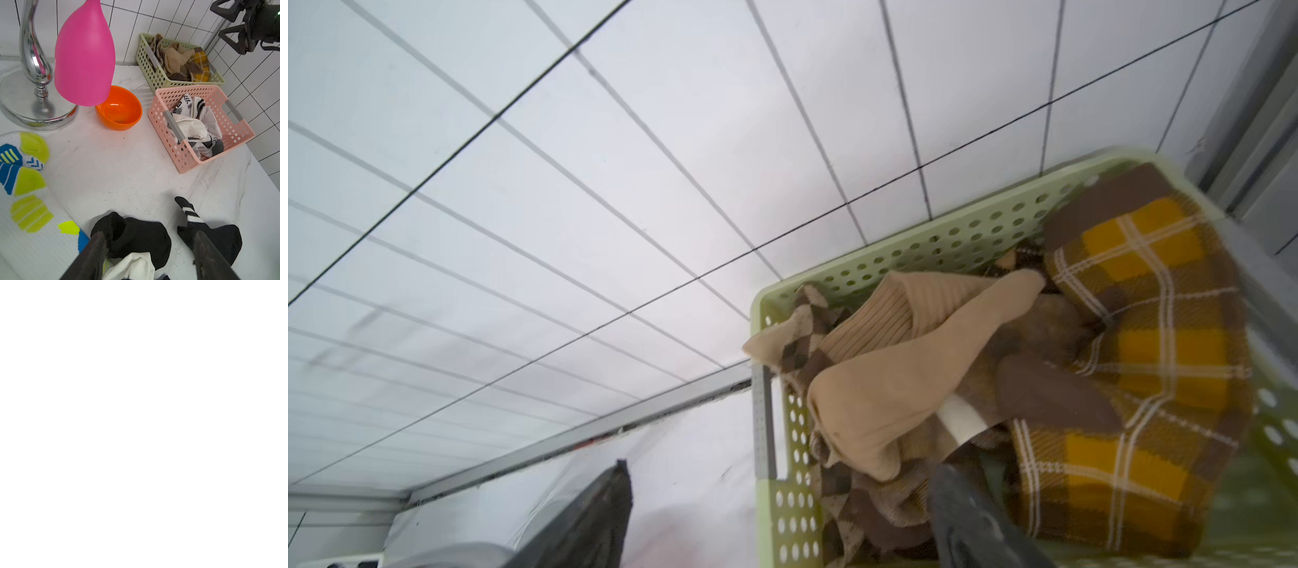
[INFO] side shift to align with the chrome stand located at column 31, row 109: 222 mm left.
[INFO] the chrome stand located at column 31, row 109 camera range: 322 mm.
